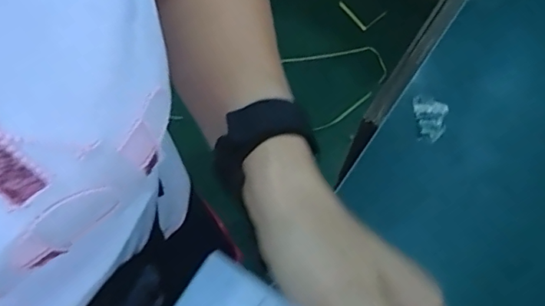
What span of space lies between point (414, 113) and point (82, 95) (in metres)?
0.551

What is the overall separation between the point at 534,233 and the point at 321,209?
0.440 meters

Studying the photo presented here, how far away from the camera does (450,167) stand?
650 mm

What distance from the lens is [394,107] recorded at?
67.4 cm

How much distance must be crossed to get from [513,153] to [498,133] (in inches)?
1.41

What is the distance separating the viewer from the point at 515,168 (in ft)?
2.107

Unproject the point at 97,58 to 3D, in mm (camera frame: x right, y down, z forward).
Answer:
(-59, -32, 178)

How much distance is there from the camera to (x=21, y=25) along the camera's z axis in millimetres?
159

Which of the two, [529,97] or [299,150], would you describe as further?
[529,97]

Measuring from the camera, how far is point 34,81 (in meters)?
0.166

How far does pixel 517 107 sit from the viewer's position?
703 millimetres

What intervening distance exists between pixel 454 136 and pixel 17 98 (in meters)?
0.612

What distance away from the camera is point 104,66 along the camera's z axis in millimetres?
182

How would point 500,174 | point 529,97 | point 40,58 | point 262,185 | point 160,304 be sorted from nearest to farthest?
point 40,58, point 262,185, point 160,304, point 500,174, point 529,97

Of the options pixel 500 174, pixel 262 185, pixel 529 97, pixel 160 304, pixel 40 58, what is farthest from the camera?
pixel 529 97

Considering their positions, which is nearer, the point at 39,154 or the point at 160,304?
the point at 39,154

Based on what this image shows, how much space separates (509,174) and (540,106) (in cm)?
13.2

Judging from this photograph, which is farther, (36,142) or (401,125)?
(401,125)

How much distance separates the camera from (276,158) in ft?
0.839

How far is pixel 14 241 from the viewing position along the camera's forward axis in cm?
18.7

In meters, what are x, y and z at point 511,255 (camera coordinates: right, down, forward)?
(0.272, 0.116, 0.572)

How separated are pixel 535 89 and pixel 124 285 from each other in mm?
625

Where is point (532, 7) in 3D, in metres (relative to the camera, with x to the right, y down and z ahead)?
(0.430, -0.241, 0.819)
